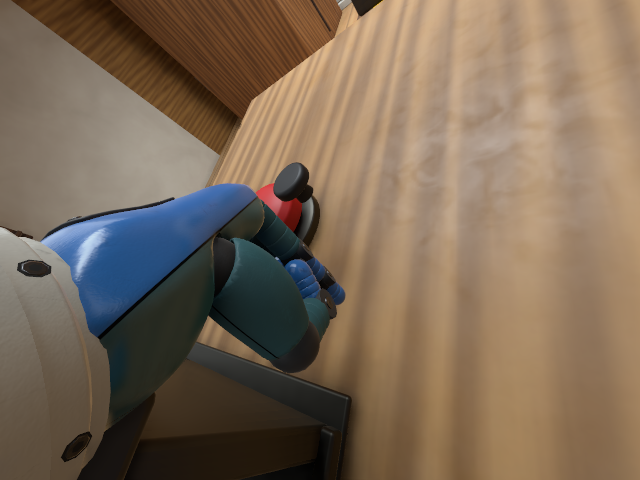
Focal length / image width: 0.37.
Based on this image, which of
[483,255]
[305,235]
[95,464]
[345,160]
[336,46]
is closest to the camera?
[95,464]

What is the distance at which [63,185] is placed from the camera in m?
2.150

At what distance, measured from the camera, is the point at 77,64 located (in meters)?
2.295

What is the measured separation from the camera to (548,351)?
0.130 m

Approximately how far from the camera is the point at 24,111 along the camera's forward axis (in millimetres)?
2021

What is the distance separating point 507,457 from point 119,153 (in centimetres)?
325.0

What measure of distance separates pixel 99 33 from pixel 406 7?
346.1 cm

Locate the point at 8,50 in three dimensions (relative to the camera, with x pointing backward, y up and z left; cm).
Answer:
(-198.8, 148.2, 243.6)

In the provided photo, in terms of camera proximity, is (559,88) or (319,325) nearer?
(319,325)

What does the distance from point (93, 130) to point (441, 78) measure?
314.2 centimetres

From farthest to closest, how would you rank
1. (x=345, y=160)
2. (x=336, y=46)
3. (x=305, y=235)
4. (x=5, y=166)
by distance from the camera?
1. (x=5, y=166)
2. (x=336, y=46)
3. (x=345, y=160)
4. (x=305, y=235)

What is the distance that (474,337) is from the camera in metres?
0.151

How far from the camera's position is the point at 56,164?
2.130 metres

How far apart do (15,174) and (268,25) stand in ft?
7.577

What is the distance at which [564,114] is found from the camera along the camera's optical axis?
0.175 metres

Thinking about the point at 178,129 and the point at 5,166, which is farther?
the point at 178,129

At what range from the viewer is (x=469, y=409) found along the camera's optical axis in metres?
0.139

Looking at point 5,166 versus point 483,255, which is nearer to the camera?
point 483,255

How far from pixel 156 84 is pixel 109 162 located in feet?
3.487

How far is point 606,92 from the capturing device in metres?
0.164

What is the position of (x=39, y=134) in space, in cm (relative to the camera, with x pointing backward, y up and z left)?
(-207.2, 86.0, 228.6)

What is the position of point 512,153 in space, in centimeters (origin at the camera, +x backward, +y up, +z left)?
(-18.5, 6.3, -14.0)

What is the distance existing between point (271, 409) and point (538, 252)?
198 mm
